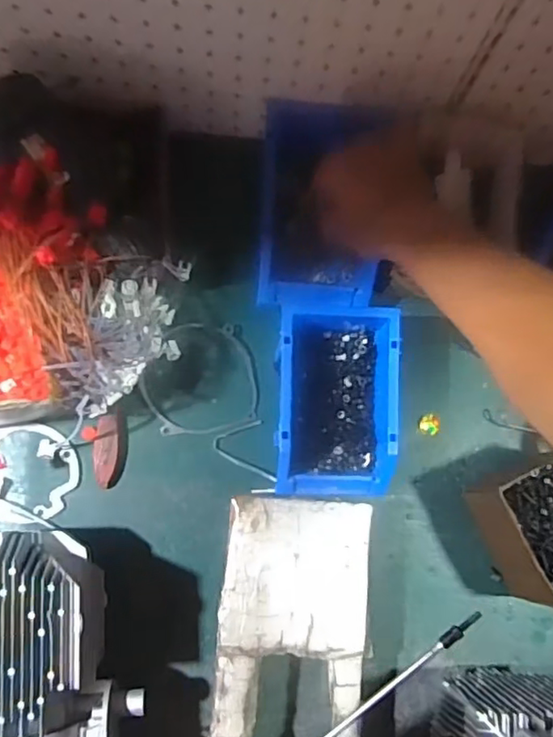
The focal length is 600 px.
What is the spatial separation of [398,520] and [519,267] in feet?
1.037

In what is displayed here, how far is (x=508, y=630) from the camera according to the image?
2.048 ft

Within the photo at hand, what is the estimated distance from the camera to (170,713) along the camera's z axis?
579 mm

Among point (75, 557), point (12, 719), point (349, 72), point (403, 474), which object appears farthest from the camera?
point (403, 474)

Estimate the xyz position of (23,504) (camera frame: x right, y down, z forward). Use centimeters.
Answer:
(-25.7, 14.3, 60.7)

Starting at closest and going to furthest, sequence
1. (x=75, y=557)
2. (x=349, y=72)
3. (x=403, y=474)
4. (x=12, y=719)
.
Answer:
(x=12, y=719)
(x=75, y=557)
(x=349, y=72)
(x=403, y=474)

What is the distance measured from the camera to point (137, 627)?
594 mm

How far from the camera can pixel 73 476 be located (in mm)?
611

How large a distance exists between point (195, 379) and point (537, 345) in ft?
1.207

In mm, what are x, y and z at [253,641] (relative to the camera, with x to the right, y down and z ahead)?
(-22, 262, 540)

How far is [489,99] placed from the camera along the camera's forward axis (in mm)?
599

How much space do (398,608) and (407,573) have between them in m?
0.039

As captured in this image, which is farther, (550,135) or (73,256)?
(550,135)

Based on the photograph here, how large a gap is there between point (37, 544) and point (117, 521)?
103mm

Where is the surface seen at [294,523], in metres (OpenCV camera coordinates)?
(0.017, 0.152, 0.562)

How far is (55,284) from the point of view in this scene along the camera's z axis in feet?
1.673

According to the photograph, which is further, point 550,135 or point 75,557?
point 550,135

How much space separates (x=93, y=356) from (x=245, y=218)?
0.237 metres

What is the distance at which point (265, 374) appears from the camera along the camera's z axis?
0.645 metres

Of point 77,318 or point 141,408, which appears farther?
point 141,408

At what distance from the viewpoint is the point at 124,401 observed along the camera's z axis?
625 millimetres

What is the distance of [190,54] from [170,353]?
263mm

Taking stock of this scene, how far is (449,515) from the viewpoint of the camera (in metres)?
0.630
